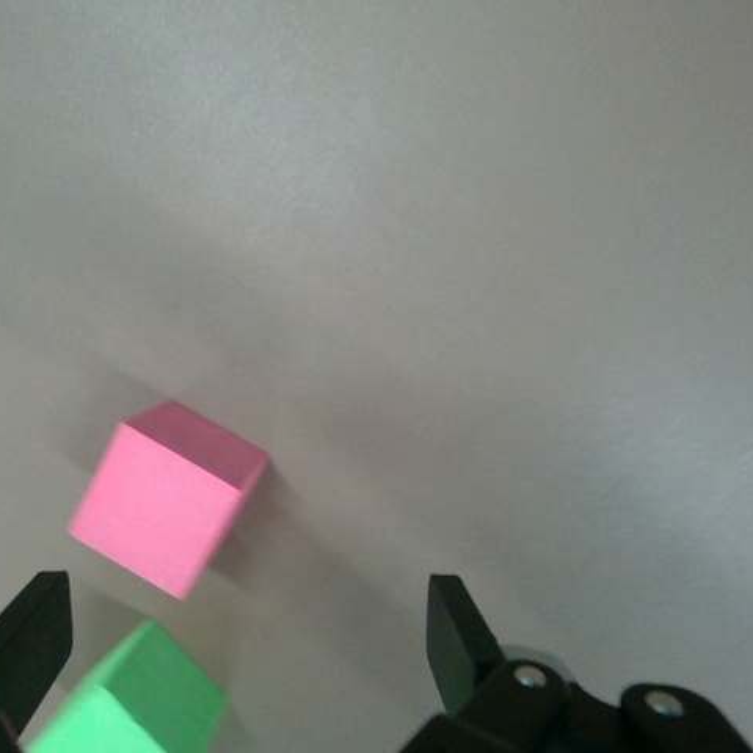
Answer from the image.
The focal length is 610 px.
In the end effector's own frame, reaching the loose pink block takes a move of 4 centimetres left, 0 centimetres up and 10 centimetres forward.
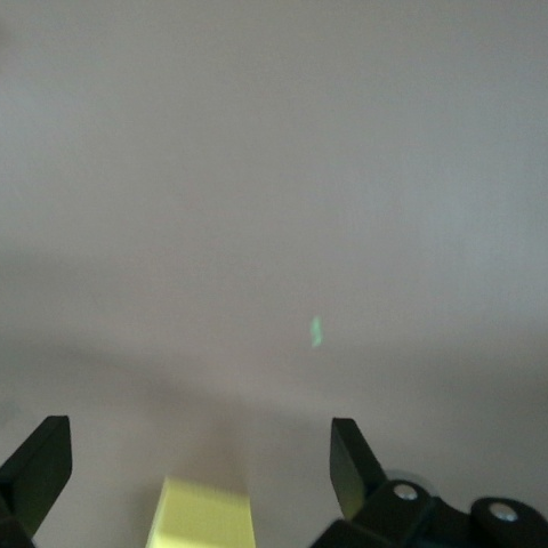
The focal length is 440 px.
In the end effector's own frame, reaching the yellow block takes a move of 1 centimetre left, 10 centimetres down and 11 centimetres forward.
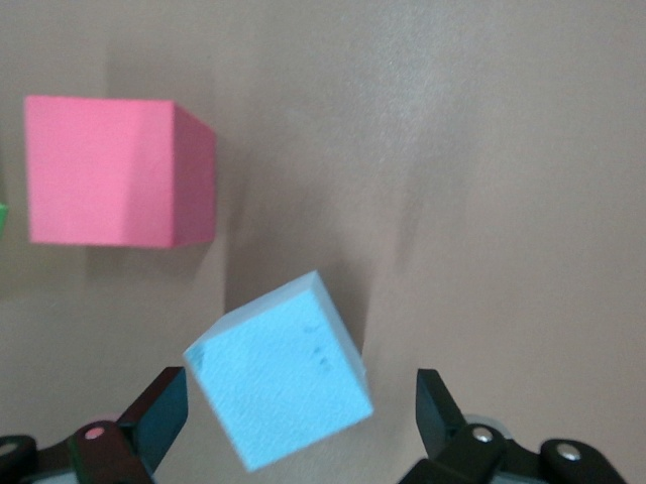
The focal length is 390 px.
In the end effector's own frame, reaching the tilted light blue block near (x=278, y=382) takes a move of 1 centimetre left, 1 centimetre up and 1 centimetre back.
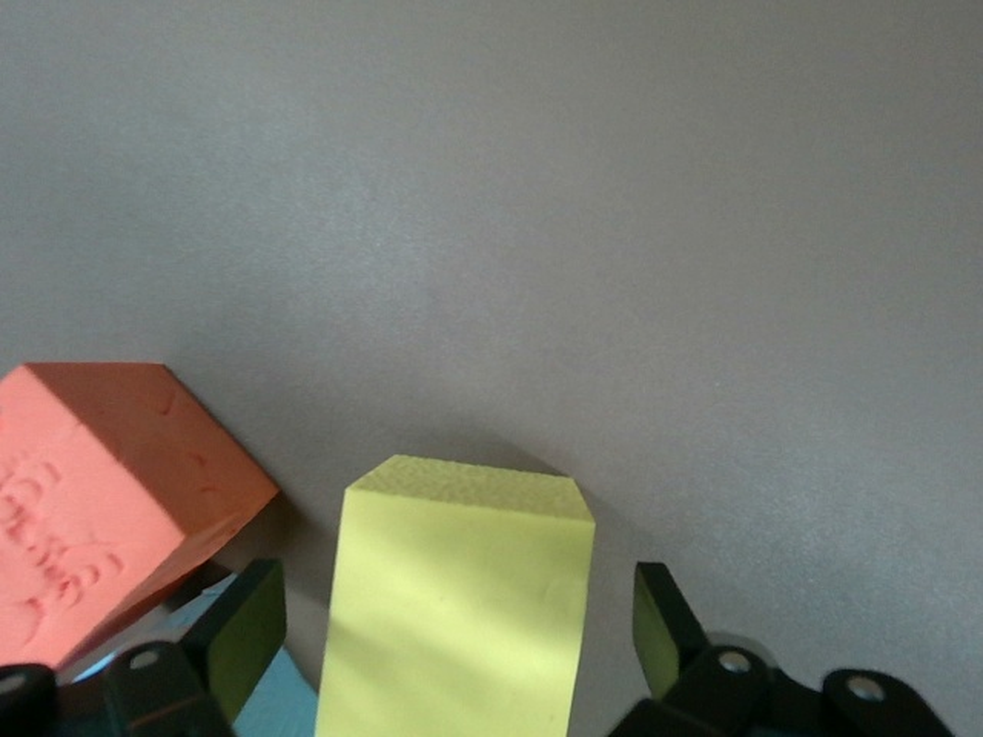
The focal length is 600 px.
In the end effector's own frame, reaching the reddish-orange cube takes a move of 9 centimetres left, 3 centimetres up and 1 centimetre back.
